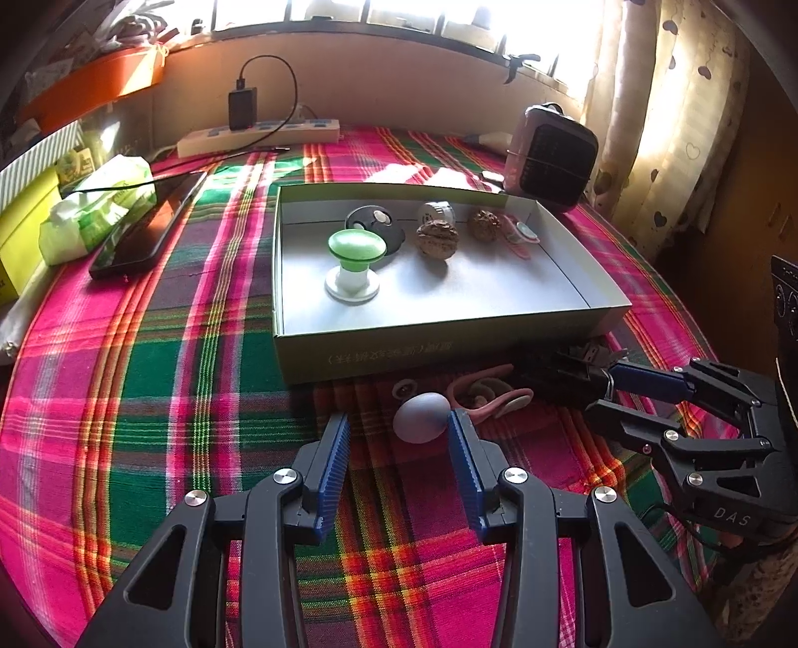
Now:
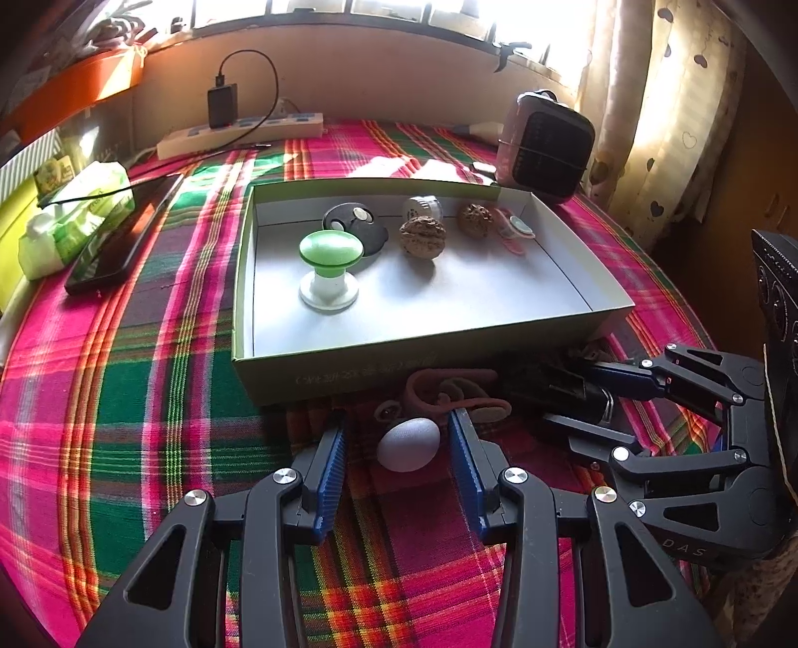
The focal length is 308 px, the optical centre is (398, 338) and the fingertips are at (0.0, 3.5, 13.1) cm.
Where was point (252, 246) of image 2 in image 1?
[279, 242]
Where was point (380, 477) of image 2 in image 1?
[398, 448]
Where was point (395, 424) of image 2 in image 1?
[411, 398]
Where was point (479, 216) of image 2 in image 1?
[488, 222]
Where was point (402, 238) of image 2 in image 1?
[419, 239]
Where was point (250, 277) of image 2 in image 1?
[279, 268]
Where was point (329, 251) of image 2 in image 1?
[355, 247]
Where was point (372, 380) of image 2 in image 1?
[394, 361]
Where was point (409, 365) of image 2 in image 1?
[429, 348]
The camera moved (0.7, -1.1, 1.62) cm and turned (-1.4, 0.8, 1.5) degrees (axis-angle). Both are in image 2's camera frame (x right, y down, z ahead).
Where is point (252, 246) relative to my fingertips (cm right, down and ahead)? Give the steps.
In image 1: (279, 242)
Lens distortion: too large to triangulate
Depth by eye ≈ 16.9 cm
Right of the camera ≈ -9.0 cm
Down from the camera ≈ -5.7 cm
Offset = (right, down, depth) - fingertips = (-9.0, -5.7, 16.9) - (0.0, 3.5, 13.1) = (-9.0, -9.2, 3.8) cm
Would closing now pinch that exact spot? no
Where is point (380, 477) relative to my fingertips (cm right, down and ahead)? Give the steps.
In image 1: (398, 448)
Lens distortion: too large to triangulate
Depth by eye ≈ 11.7 cm
Right of the camera ≈ -0.7 cm
Down from the camera ≈ 5.7 cm
Offset = (right, down, depth) - fingertips = (-0.7, 5.7, 11.7) - (0.0, 3.5, 13.1) = (-0.7, 2.2, -1.4) cm
Would closing now pinch that exact spot? maybe
